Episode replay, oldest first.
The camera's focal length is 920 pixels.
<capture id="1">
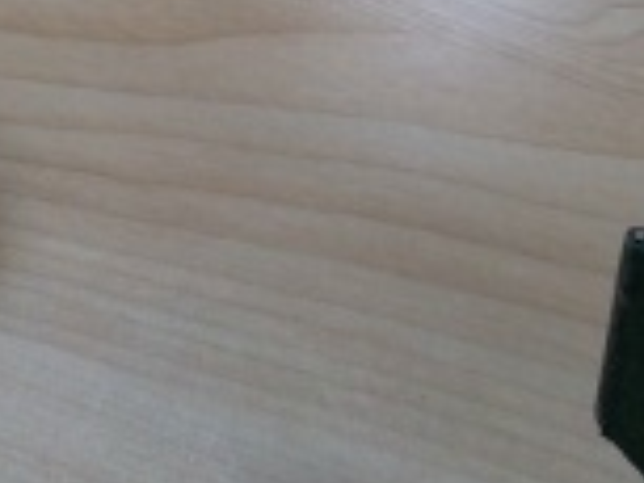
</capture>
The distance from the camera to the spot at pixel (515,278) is 16 centimeters.
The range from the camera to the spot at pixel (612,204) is 17 centimeters.
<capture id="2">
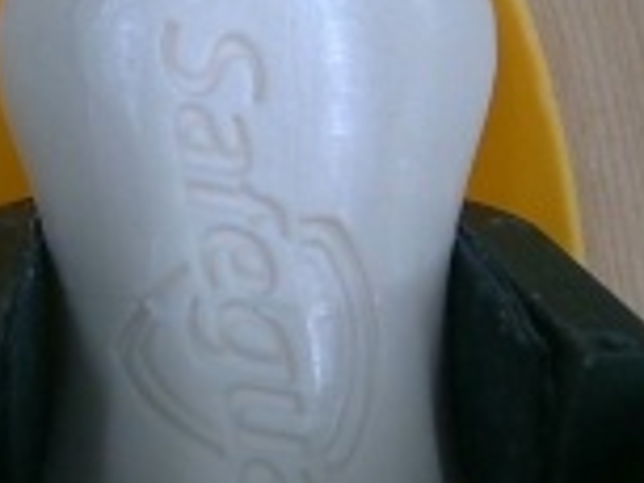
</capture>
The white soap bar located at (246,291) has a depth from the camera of 7 centimeters.
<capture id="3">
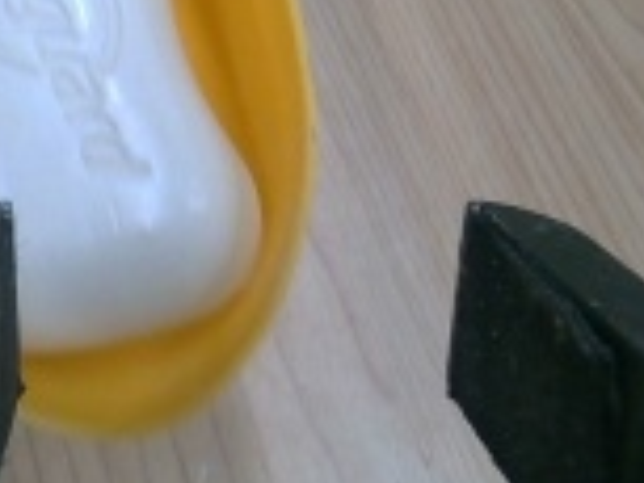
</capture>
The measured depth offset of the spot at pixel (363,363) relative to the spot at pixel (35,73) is 6 centimeters.
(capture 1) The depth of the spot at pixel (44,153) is 15 centimeters.
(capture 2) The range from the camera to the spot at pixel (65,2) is 7 centimeters.
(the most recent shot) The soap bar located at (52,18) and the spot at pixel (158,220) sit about 3 centimeters from each other.
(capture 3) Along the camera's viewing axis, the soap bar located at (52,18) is 13 centimeters out.
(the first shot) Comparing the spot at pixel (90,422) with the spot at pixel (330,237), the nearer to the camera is the spot at pixel (90,422).
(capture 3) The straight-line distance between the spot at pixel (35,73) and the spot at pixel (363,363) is 9 centimeters.
